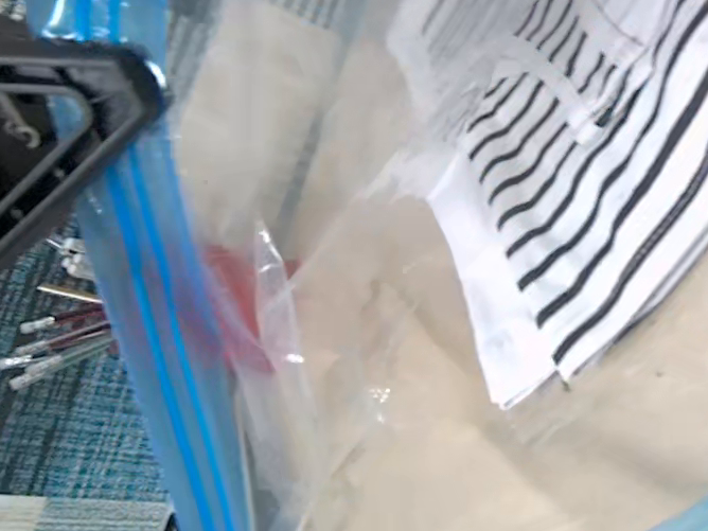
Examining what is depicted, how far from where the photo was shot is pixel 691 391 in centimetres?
23.7

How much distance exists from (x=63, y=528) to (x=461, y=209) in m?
0.557

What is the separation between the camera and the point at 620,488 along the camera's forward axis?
26.0 centimetres

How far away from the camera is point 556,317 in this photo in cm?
30.9

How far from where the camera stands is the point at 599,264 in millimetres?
287

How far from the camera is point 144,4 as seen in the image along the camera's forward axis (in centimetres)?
19.6

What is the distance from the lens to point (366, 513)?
438 millimetres

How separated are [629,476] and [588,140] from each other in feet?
0.445

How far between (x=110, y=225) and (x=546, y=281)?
17.6 cm

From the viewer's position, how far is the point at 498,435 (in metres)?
0.338

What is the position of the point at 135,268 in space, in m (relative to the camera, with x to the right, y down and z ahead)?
(-0.054, 0.000, 0.222)

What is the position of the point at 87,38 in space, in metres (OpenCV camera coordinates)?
(-0.061, -0.053, 0.202)

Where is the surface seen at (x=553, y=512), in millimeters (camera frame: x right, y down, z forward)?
(82, 95, 292)

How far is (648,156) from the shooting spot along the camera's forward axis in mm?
269

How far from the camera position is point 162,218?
0.724ft
